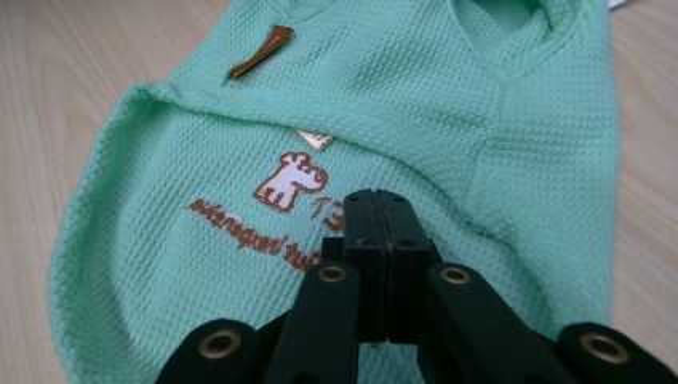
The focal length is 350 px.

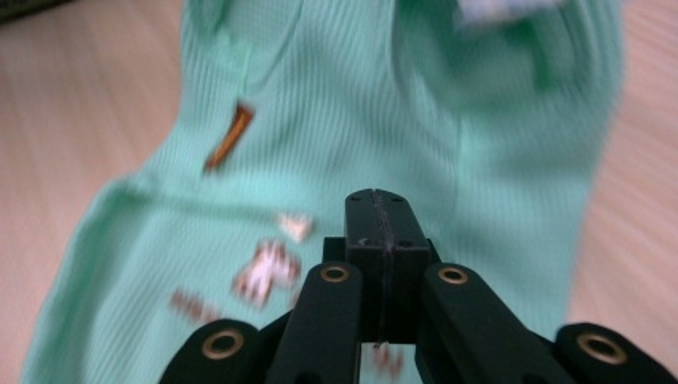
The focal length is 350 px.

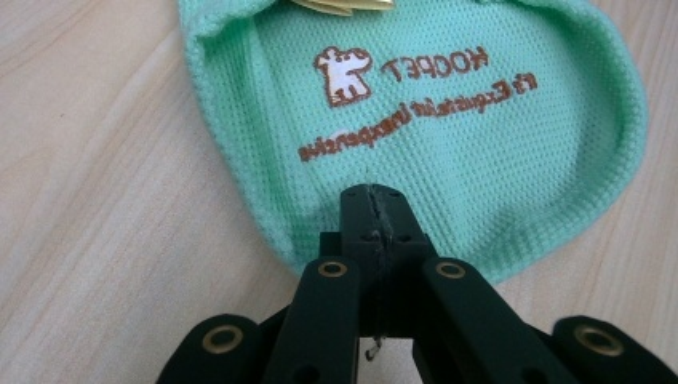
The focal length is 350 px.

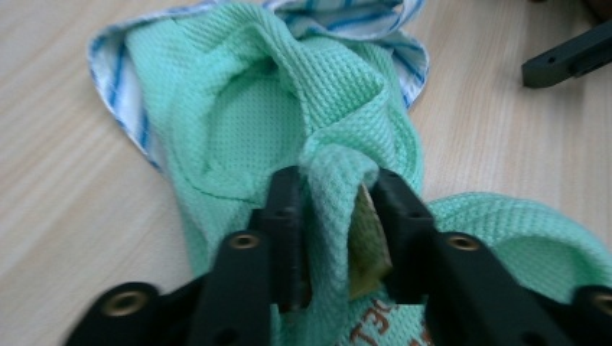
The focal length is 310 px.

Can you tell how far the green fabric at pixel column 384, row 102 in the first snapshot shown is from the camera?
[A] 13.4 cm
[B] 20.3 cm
A
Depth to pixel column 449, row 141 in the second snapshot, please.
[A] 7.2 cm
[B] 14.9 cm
B
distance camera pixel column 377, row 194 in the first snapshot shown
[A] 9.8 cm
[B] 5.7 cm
A
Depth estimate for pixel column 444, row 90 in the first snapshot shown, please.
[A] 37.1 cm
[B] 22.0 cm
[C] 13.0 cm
C
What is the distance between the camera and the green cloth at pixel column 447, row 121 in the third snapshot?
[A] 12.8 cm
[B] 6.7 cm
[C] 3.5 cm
A
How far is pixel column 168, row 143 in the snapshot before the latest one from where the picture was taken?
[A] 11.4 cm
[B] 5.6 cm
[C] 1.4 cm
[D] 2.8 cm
A
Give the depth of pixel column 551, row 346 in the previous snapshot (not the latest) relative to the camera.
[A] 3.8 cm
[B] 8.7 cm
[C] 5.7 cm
C
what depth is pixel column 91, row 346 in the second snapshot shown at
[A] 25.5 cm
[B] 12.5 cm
B
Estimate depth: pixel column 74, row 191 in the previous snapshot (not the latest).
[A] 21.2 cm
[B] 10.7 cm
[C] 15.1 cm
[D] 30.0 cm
B
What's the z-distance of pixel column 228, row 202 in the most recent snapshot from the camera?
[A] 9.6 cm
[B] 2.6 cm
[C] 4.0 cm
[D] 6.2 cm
A
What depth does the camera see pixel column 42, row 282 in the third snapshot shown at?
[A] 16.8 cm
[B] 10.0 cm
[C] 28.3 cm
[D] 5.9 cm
B
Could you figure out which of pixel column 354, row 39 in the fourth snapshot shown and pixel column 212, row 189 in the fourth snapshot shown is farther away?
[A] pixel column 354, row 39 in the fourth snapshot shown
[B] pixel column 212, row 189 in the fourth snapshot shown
A
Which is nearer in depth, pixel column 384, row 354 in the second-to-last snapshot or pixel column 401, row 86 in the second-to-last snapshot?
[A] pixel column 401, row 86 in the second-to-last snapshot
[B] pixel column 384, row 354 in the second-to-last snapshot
B
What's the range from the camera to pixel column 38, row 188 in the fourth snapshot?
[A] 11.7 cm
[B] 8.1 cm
A
